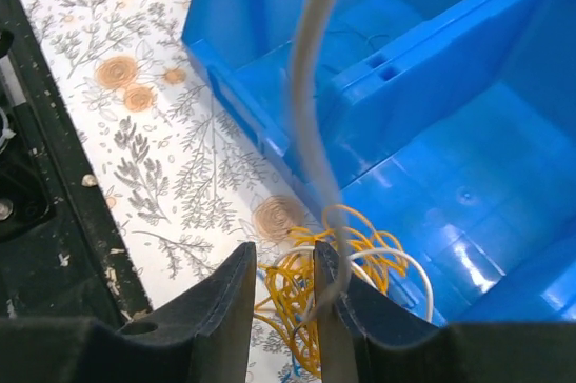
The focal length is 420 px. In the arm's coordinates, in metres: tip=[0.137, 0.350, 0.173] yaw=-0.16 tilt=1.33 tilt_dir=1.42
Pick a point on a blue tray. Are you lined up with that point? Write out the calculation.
Blue tray: pixel (473, 128)
Where the gripper would land if lowered straight down: (294, 326)
Gap right in the picture ≈ 0.153 m
Gap up in the picture ≈ 0.160 m
Picture right, in the arm's axes = (cos(yaw), sin(yaw)) = (cos(-0.16), sin(-0.16)) = (0.987, -0.159)
Picture up, in the arm's axes = (-sin(yaw), cos(yaw)) = (0.159, 0.987)
Move = gap right × picture right + gap up × picture up = 0.153 × (0.987, -0.159) + 0.160 × (0.159, 0.987) = (0.176, 0.134) m
Target = tip + move = (0.137, 0.350) + (0.176, 0.134) = (0.313, 0.484) m
Distance to move = √(0.176² + 0.134²) = 0.221 m
Lined up (within 0.02 m)? 0.221 ≥ 0.02, so no
